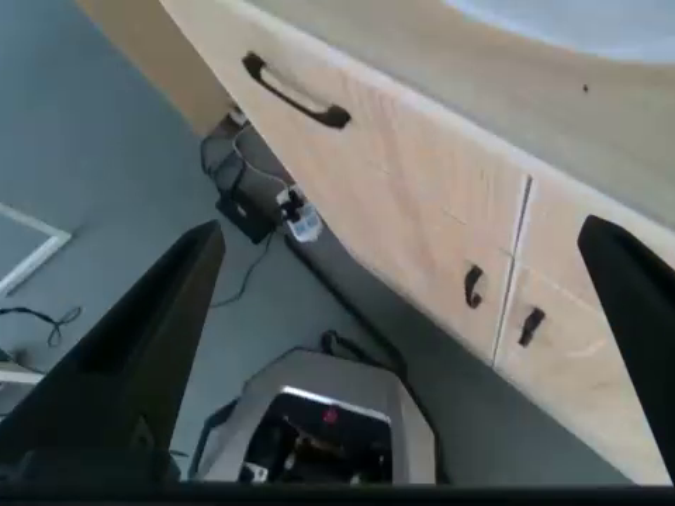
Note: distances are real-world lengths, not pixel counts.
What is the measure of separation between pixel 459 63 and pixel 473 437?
954mm

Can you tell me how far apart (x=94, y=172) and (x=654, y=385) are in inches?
70.48

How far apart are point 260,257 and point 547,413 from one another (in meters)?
0.834

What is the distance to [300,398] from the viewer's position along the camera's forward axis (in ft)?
3.160

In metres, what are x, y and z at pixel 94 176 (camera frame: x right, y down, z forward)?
(-0.818, -0.259, 1.606)

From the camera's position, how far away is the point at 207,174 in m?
1.477

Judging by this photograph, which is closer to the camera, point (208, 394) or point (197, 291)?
point (197, 291)

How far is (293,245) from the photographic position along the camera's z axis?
1.304 m

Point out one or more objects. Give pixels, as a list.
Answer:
- bag [654, 17]

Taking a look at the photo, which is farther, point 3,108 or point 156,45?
point 3,108

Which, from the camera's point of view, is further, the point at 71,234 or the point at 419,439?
the point at 71,234

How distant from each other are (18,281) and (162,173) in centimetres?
56.2

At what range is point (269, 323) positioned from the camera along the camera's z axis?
49.11 inches

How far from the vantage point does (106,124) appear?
1679 mm

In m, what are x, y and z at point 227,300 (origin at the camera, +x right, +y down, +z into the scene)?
(-0.308, 0.132, 1.307)

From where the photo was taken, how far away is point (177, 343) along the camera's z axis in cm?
9.5

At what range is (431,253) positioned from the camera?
555 millimetres

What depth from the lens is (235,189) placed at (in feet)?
4.617
